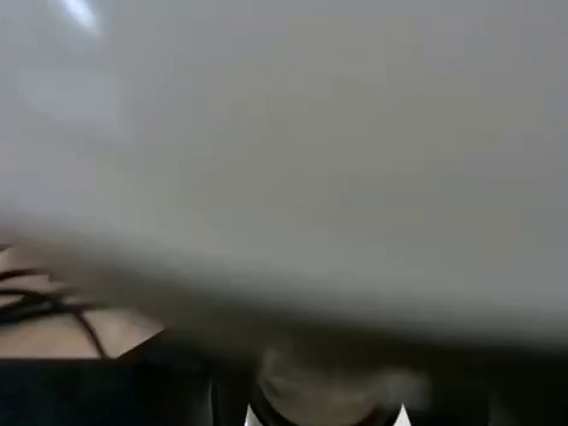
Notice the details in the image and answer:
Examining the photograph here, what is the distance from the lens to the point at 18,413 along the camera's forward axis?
3.5 centimetres

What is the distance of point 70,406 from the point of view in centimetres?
3.5

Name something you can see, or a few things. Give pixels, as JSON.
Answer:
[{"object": "bulb", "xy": [282, 154]}]

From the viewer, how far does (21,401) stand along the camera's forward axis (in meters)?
0.035

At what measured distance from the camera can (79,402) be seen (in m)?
0.035

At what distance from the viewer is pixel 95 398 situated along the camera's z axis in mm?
35
